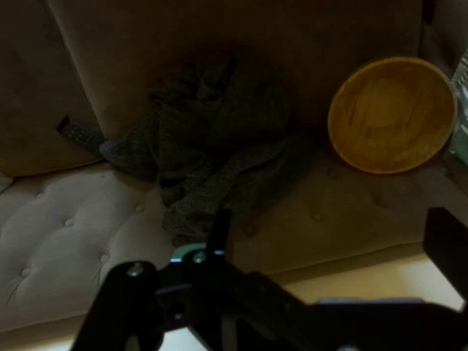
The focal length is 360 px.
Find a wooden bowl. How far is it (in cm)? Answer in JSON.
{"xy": [393, 110], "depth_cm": 84.1}
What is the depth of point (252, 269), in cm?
81.8
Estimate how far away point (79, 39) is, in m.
0.73
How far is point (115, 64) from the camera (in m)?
0.78
